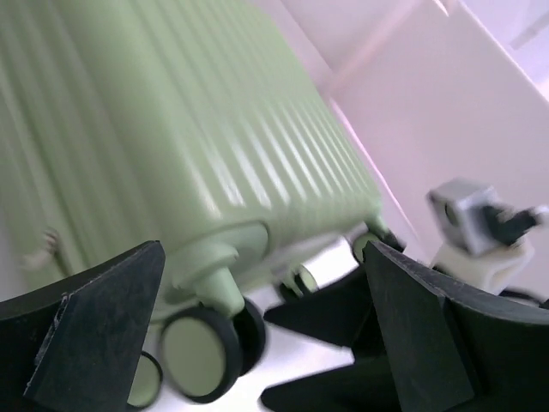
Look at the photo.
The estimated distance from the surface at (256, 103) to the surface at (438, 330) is 292 millimetres.
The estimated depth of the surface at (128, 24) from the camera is 248 millimetres.
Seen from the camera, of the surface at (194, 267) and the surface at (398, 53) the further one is the surface at (398, 53).
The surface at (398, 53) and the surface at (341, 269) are 629 millimetres apart.
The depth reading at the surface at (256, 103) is 334 millimetres.
